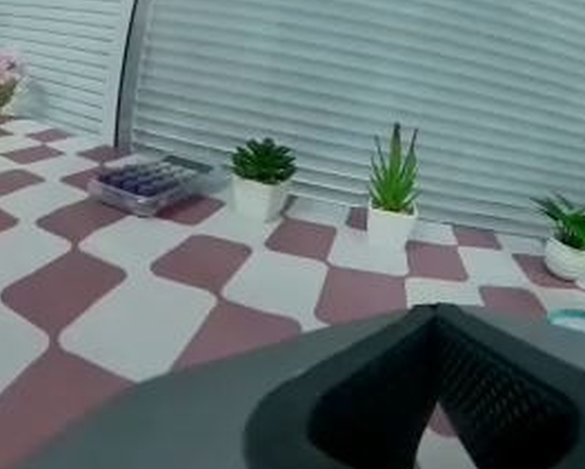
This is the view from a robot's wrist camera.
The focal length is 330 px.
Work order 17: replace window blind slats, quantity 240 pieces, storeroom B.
Query: Work out how far the point at x=150, y=185 is from the spot at pixel x=152, y=316. Round it. Tell me briefly.
Result: 17 cm
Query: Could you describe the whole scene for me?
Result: A table with a wavy pink and white checkered pattern holds several small plants in white pots and a clear container of dark items. Pale slatted blinds cover the background. Dark gripper parts fill the bottom of the view.
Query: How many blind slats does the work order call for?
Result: The work order calls for 240 pieces.
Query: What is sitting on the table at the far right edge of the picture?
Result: It is a leafy green plant in a rounded white pot.
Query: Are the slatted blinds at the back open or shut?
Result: The blinds look shut, with their slats closed.
